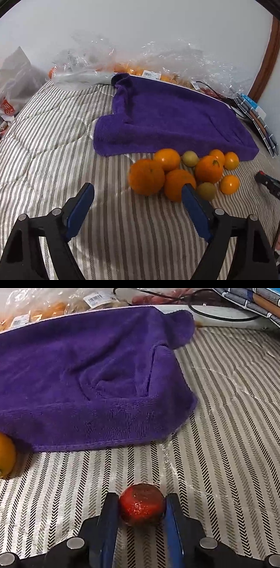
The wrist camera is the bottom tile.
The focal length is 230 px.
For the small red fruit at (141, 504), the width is 23 mm.
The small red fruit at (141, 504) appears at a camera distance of 108 mm.
